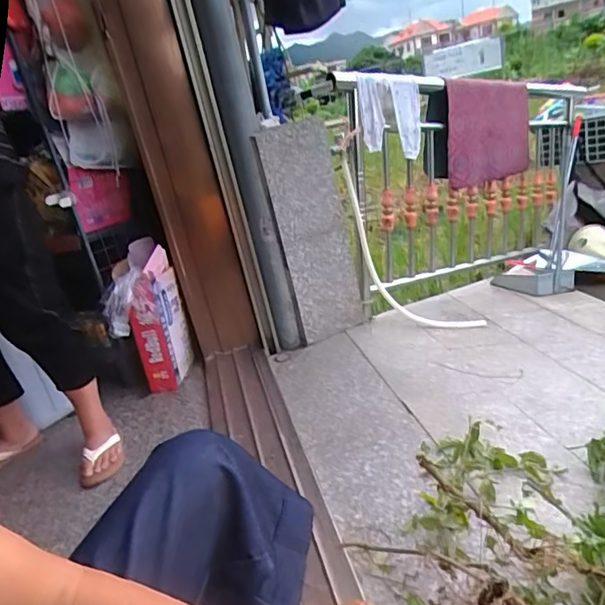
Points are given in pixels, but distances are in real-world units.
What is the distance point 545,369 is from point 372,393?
1.584 feet

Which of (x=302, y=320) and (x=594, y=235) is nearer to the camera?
(x=302, y=320)

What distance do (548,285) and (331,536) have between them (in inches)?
53.56

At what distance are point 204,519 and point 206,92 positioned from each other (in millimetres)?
1280

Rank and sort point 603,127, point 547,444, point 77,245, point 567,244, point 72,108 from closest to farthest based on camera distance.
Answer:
point 547,444 < point 72,108 < point 77,245 < point 603,127 < point 567,244

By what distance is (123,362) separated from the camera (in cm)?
163.0

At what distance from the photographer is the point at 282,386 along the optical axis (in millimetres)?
1488

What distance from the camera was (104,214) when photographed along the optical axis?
161.4 cm

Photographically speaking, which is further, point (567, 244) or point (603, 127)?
point (567, 244)

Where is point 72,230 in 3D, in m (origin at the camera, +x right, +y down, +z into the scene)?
(-0.702, -0.220, 1.582)

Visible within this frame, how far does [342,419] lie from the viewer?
50.46 inches

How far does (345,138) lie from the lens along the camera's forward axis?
1676 mm

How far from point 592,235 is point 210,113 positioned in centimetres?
152.5

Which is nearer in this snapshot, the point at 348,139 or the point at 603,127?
the point at 348,139

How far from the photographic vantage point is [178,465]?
499 mm

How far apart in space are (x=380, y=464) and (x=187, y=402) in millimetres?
650

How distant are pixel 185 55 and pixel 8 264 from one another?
75.3 cm

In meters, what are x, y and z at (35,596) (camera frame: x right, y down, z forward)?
(-0.158, 0.174, 0.306)

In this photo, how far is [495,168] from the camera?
1.909 meters

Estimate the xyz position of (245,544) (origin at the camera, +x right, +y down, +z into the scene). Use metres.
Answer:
(-0.056, 0.237, 0.508)

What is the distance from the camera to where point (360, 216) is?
1.725m

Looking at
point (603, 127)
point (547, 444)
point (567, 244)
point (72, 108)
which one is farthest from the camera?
point (567, 244)

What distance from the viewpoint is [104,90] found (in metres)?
1.474
